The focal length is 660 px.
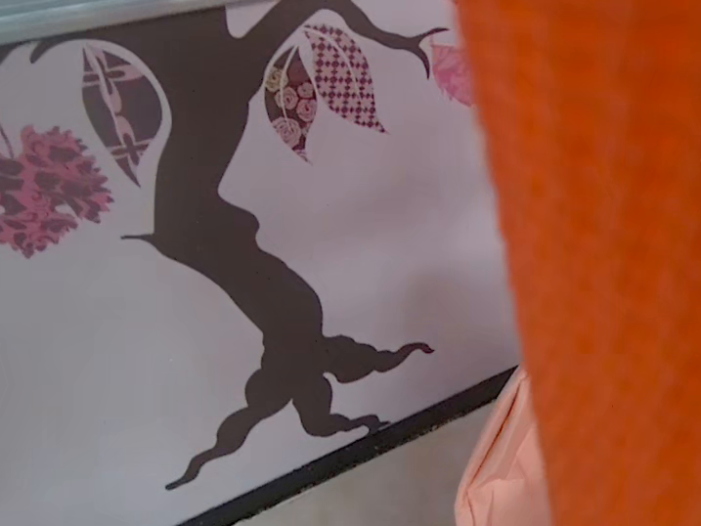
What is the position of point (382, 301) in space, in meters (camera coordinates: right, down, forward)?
(0.033, 0.033, 0.612)

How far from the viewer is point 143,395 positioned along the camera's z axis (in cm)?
57.4

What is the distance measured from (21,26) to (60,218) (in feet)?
0.402

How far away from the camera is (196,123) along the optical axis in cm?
47.2

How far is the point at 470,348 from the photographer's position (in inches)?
27.03

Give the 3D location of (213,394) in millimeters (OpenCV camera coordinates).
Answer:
(-103, 104, 597)

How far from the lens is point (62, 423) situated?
56.1 cm

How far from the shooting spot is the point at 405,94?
0.509 metres

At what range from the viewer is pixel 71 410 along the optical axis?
0.558 meters

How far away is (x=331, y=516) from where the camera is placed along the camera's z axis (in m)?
0.605

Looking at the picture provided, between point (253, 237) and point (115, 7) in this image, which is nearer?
point (115, 7)

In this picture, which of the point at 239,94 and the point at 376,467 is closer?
the point at 239,94

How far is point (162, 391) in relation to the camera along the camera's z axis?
0.577 meters

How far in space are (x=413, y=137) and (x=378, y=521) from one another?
313mm

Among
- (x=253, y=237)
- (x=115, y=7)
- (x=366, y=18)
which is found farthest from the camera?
(x=253, y=237)

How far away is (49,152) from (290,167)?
0.443ft

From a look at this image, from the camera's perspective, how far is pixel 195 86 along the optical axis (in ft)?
1.506

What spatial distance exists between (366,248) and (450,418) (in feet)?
0.695

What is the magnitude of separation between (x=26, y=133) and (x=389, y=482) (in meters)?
0.365

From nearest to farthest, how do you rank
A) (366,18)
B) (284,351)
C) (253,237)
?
(366,18) → (253,237) → (284,351)

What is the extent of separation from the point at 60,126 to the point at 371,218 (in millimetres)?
206

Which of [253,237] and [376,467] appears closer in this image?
[253,237]

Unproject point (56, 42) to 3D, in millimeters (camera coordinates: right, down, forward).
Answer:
(-139, -102, 423)
